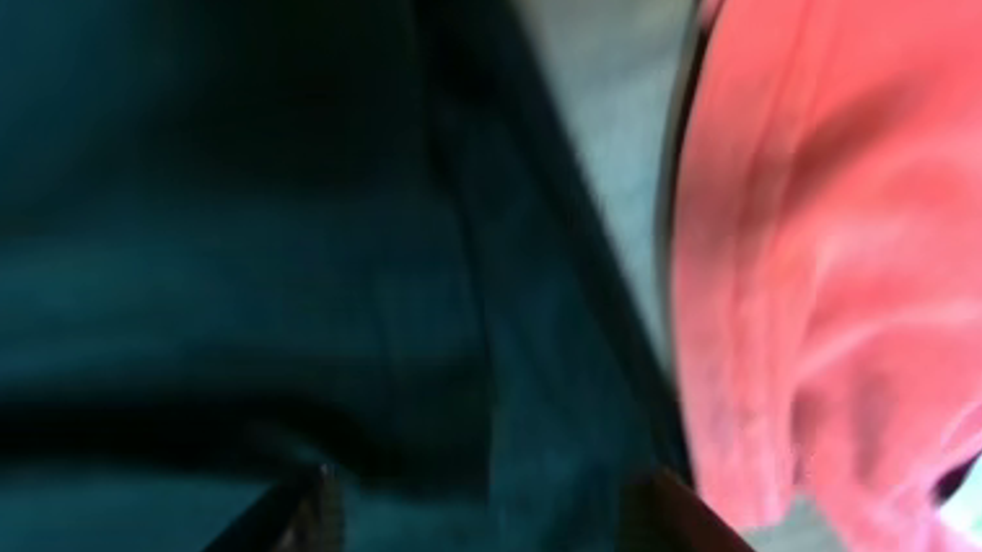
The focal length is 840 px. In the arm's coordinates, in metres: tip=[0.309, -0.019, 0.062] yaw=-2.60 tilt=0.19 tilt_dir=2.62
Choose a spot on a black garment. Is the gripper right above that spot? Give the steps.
Black garment: pixel (130, 239)
Where the gripper would land: (444, 180)
Offset right in the picture ≈ -0.058 m
Offset up in the picture ≈ -0.011 m
Picture right, in the arm's axes = (cos(yaw), sin(yaw)) = (cos(-2.60), sin(-2.60)) = (-0.857, -0.516)
Picture up, in the arm's axes = (-sin(yaw), cos(yaw)) = (0.516, -0.857)
Move = offset right × picture right + offset up × picture up = -0.058 × (-0.857, -0.516) + (-0.011) × (0.516, -0.857) = (0.044, 0.039) m
Goal = tip + move = (0.309, -0.019) + (0.044, 0.039) = (0.353, 0.020) m
Distance to move = √(0.044² + 0.039²) = 0.059 m
Lined up (within 0.02 m)? 0.059 ≥ 0.02, so no
